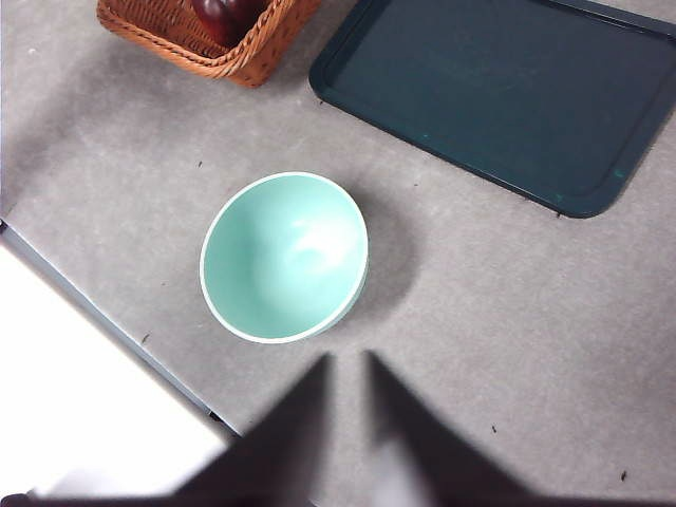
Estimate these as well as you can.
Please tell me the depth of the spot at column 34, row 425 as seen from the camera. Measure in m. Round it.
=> 0.39 meters
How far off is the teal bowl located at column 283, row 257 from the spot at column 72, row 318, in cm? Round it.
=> 20 centimeters
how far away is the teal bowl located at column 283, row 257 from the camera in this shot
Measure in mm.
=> 372 millimeters
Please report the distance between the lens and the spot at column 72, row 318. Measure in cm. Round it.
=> 42 centimeters
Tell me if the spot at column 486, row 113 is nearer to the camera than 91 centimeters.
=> yes
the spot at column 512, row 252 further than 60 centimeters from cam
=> no
